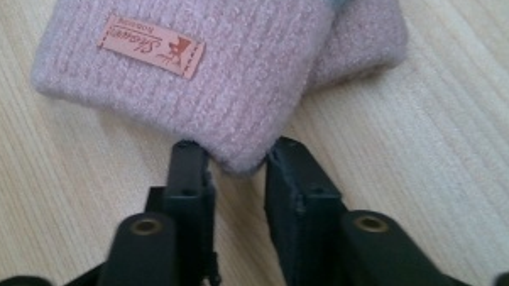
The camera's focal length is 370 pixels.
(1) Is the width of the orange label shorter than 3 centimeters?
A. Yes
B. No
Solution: A
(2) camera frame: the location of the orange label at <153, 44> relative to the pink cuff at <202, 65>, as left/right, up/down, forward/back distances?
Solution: left 1.4 centimeters, then up 0.6 centimeters, then forward 0.1 centimeters
